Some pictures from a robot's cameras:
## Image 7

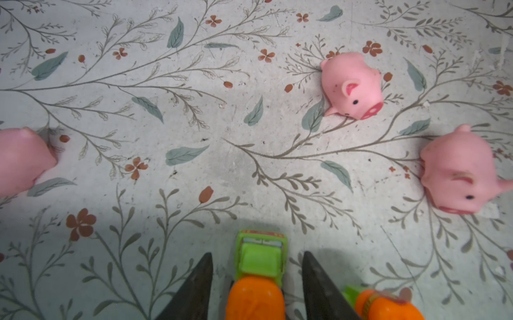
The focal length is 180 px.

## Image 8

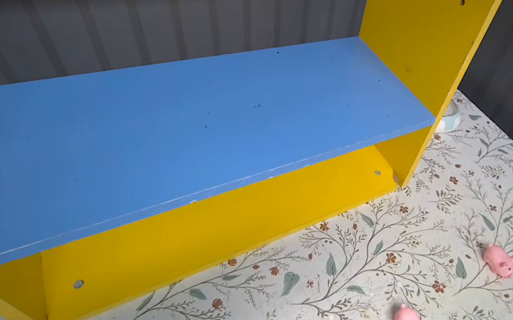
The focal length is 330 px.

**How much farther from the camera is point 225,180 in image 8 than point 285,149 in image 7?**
20.8 centimeters.

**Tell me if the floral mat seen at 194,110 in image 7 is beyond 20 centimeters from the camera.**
Nope.

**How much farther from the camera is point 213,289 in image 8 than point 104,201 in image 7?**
29.3 centimeters.

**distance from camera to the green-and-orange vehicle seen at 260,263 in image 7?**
8.5 centimeters.

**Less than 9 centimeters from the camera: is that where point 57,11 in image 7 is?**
Nope.

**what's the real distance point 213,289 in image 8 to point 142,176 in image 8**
16.1 centimeters.

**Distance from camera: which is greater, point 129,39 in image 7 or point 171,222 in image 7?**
Point 129,39 in image 7.

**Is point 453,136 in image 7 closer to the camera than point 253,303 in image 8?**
Yep.

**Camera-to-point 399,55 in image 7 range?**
15.5 centimeters.

